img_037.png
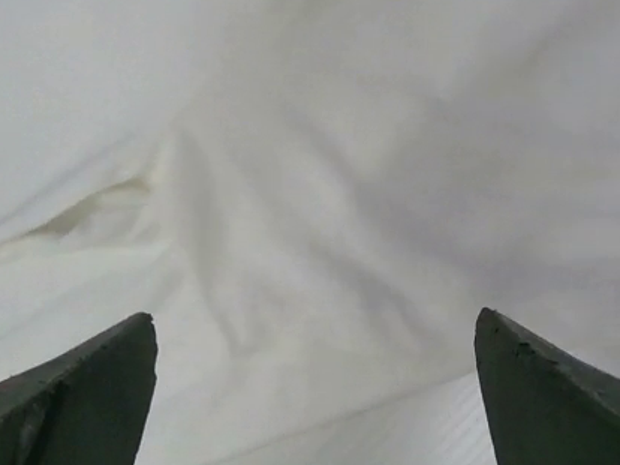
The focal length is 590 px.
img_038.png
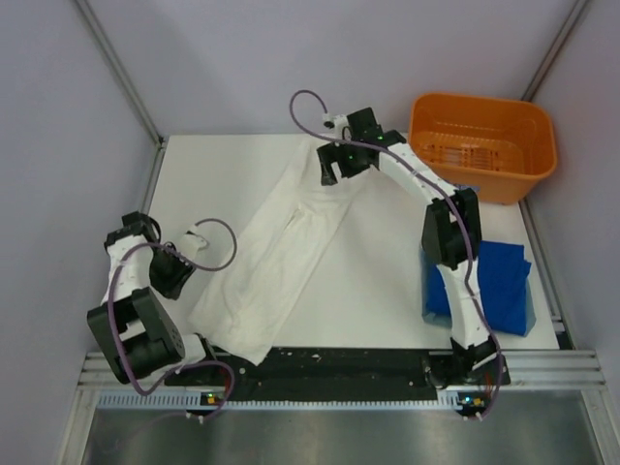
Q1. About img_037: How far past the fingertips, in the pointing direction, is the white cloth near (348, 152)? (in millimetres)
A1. 105 mm

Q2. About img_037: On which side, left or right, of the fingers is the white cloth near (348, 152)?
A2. right

